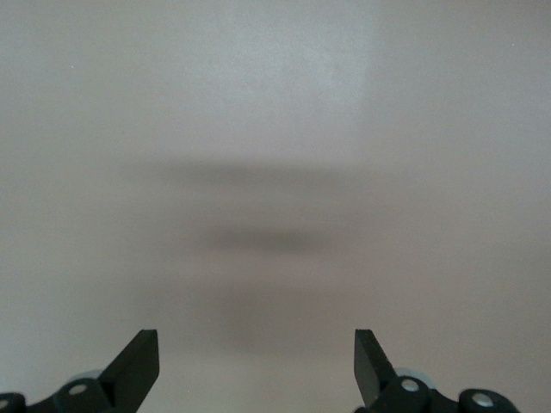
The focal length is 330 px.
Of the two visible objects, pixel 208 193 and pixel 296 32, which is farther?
pixel 208 193

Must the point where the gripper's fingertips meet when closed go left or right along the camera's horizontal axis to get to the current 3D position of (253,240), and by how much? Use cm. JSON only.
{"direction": "left", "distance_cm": 2.6}

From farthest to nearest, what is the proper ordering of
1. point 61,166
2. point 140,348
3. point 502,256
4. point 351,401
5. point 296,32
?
point 351,401, point 502,256, point 61,166, point 296,32, point 140,348

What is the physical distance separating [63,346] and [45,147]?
0.326m

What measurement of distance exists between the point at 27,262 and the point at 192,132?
0.330m

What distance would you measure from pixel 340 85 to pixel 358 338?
0.375 meters

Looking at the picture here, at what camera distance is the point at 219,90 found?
1.444 feet

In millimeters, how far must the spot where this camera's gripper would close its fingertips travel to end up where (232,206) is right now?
331

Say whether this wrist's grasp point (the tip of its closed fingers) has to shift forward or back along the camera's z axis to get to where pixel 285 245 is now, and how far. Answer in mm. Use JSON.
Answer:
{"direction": "forward", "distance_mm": 336}

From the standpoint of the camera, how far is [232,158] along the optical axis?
0.465 meters

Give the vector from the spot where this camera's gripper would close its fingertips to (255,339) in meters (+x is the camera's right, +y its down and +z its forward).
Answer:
(-0.027, 0.150, 0.381)

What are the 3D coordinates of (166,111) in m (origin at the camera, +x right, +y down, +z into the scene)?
(-0.150, -0.133, 0.446)

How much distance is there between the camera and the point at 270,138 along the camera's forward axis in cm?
45.7

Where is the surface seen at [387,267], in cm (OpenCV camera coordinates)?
(16.9, 8.8, 51.2)

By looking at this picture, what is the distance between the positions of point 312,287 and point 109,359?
36.0cm

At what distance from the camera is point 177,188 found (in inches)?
18.71

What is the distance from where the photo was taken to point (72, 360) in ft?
1.818

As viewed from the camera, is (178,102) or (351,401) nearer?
(178,102)

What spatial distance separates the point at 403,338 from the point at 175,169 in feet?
1.473

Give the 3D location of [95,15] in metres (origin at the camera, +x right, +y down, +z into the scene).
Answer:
(-0.229, -0.244, 0.414)

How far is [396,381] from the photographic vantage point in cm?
10.8

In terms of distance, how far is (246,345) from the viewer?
0.548m

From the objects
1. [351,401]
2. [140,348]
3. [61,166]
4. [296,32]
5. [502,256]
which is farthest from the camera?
[351,401]

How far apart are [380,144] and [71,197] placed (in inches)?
17.57

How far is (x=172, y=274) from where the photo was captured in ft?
1.679

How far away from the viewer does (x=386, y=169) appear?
0.471m
